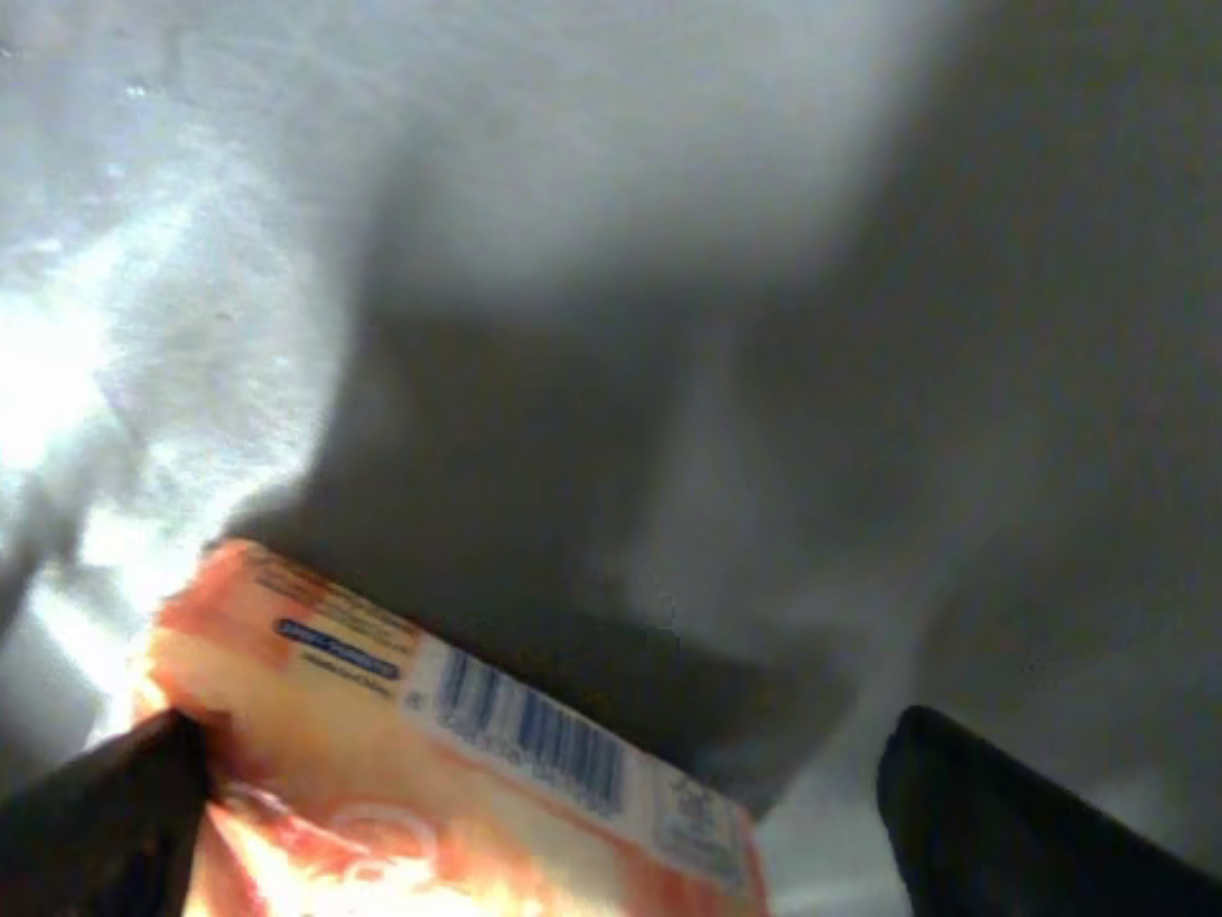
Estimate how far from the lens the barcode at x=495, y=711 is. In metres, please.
The depth is 0.094 m.
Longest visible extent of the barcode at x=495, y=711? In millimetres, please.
Looks like 23 mm.
